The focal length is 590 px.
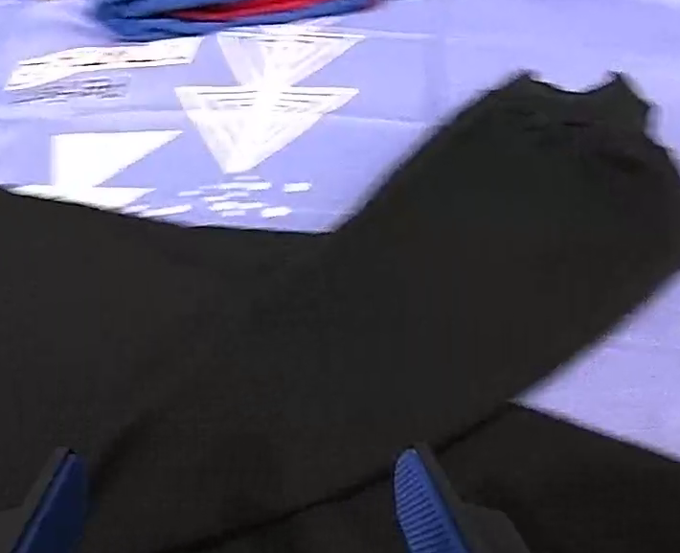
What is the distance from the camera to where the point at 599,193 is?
0.257 metres

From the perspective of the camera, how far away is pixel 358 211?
0.274 m

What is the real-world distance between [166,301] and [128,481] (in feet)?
0.285

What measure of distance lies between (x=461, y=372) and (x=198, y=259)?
0.131 meters

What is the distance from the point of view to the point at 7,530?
7.5 centimetres

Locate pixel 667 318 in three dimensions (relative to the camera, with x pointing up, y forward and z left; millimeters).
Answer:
(-16, 229, -144)

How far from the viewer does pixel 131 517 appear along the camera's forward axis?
18.3 cm

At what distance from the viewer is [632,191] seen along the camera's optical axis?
25.7cm

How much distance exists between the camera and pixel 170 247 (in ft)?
0.905

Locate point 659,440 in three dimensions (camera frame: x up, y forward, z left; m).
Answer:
(-0.058, 0.192, -0.122)

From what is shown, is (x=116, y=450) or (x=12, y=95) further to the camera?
(x=12, y=95)

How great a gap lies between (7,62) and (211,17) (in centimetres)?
20.8

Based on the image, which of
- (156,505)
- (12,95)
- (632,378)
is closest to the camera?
(156,505)

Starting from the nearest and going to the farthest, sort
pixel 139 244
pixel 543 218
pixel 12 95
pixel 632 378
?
pixel 632 378
pixel 543 218
pixel 139 244
pixel 12 95

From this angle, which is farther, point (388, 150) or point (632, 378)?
point (388, 150)

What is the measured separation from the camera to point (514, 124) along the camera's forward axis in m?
0.292

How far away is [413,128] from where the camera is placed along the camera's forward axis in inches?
12.74

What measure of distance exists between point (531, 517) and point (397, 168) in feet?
0.561

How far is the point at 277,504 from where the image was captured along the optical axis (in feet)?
0.614

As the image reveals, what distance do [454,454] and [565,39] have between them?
0.297 meters

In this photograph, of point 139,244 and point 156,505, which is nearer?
point 156,505

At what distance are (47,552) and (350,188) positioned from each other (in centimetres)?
24.5

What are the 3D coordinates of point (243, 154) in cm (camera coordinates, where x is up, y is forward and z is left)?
(7.0, 33.2, 5.4)
